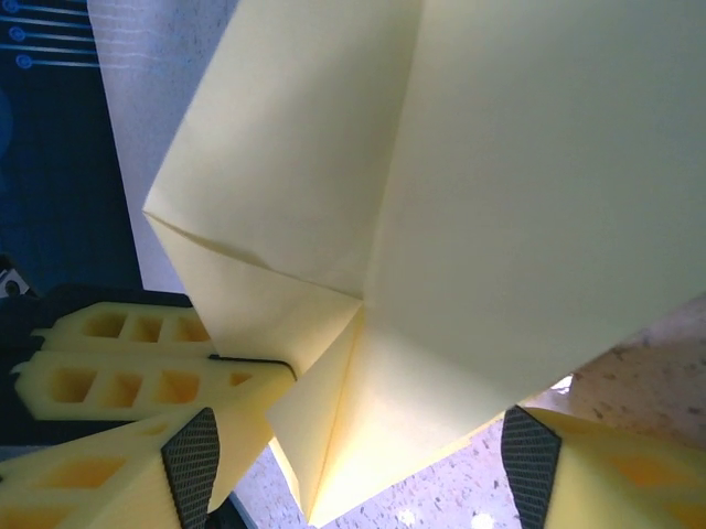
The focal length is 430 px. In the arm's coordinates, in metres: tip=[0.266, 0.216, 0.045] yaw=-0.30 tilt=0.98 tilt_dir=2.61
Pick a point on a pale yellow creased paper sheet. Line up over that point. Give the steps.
Pale yellow creased paper sheet: pixel (464, 270)
Where the gripper would land: (408, 408)
Gap right in the image ≈ 0.007 m
Gap up in the image ≈ 0.034 m
Image right, in the arm's axes = (cos(yaw), sin(yaw)) = (cos(-0.30), sin(-0.30)) = (0.955, -0.296)
Image up, in the arm's axes = (-sin(yaw), cos(yaw)) = (0.296, 0.955)
Move = gap right × image right + gap up × image up = 0.007 × (0.955, -0.296) + 0.034 × (0.296, 0.955) = (0.017, 0.030) m
New position = tip + move = (0.266, 0.216) + (0.017, 0.030) = (0.283, 0.246) m
Length of the move = √(0.017² + 0.030²) = 0.034 m
Lined up before the move (within 0.02 m)? 0.034 ≥ 0.02, so no
